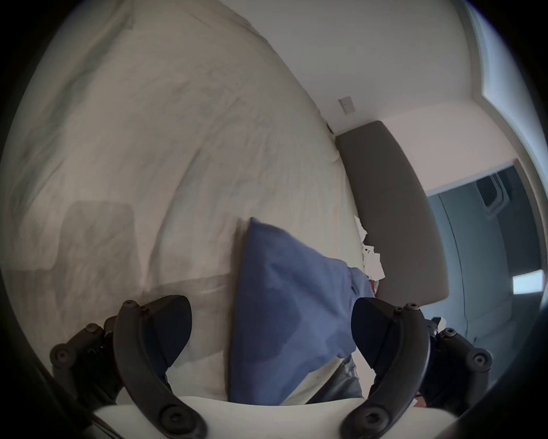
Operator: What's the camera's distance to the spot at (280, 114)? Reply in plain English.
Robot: Along the camera's viewing axis, the spot at (280, 114) is 318 mm out.
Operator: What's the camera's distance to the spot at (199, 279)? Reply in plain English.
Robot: Along the camera's viewing axis, the spot at (199, 279) is 98 mm out.
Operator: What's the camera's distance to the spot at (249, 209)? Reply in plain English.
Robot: Along the camera's viewing axis, the spot at (249, 209) is 157 mm out.
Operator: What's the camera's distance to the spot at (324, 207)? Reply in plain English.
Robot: Along the camera's viewing axis, the spot at (324, 207) is 379 mm out.
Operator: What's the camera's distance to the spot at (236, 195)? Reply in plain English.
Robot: Along the camera's viewing axis, the spot at (236, 195) is 148 mm out.
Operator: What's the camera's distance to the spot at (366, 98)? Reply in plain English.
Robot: Along the camera's viewing axis, the spot at (366, 98) is 970 mm out.
